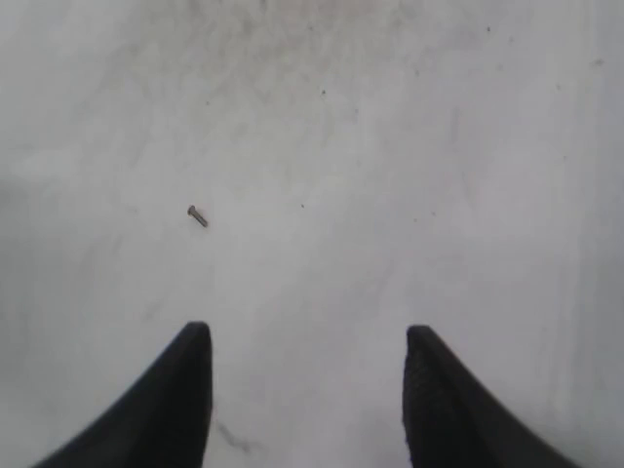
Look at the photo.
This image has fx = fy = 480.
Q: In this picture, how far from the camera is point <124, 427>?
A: around 8.2 cm
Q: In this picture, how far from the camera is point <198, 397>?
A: around 10.8 cm
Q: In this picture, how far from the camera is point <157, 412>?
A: around 8.6 cm
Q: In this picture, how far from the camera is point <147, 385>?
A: around 9.4 cm
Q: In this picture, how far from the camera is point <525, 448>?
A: around 8.1 cm
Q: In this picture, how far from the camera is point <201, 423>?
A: around 11.2 cm
